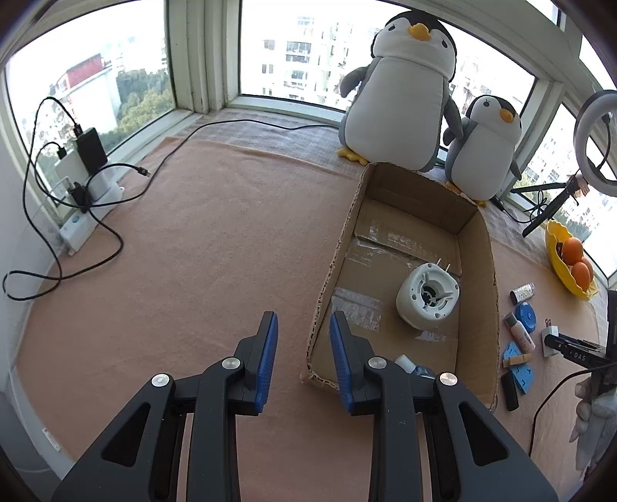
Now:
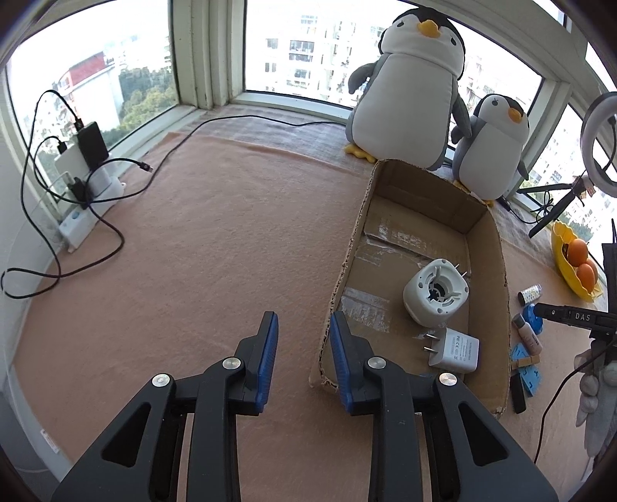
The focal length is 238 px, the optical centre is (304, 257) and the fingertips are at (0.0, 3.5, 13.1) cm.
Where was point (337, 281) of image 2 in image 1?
[325, 281]
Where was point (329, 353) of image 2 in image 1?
[325, 352]
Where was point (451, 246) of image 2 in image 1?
[441, 246]
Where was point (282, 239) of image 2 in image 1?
[275, 241]
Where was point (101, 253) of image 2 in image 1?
[101, 255]
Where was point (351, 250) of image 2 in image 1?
[339, 252]
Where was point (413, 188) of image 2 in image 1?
[404, 190]
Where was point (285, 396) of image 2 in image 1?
[278, 391]
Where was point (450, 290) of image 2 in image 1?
[441, 292]
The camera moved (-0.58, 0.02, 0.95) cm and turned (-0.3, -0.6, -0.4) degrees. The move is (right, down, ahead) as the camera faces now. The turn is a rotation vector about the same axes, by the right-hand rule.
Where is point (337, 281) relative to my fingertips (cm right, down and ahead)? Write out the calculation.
Same point in image 1: (325, 281)
Lens distortion: small
With the camera's turn undone = (325, 281) rotated by (0.3, 0.6, 0.4) degrees = (327, 280)
Parallax in x = 327 − 337 = -10 px
Pixels from centre = 327 − 304 = 23 px
Depth = (focal length × move right − pixels from centre × move ahead) / parallax = (238 × (-0.58) − 23 × 0.95) / (-10) = (-138.04 − 21.85) / (-10) = -159.89 / (-10) = 16.0 cm
Right of the camera = (x − centre x) × depth / focal length = (337 − 304) × 16.0 / 238 = 2.2 cm
Down from the camera = (y − centre y) × depth / focal length = (281 − 257) × 16.0 / 238 = 1.6 cm
Offset = (right, down, depth) − fingertips = (2.2, 1.6, 16.0) − (0.0, 3.5, 13.1) = (2.2, -1.9, 2.9) cm
Between the fingers? no
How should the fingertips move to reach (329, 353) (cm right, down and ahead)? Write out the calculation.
Same point in image 1: (325, 352)
Lens distortion: small
With the camera's turn undone = (325, 352) rotated by (0.3, 0.6, 0.4) degrees = (327, 351)
Parallax in x = 327 − 329 = -2 px, too small to triangulate
Depth ≈ 18.5 cm
Right of the camera ≈ 2.0 cm
Down from the camera ≈ 8.0 cm
Offset = (right, down, depth) − fingertips = (2.0, 8.0, 18.5) − (0.0, 3.5, 13.1) = (2.0, 4.5, 5.4) cm
Between the fingers? no
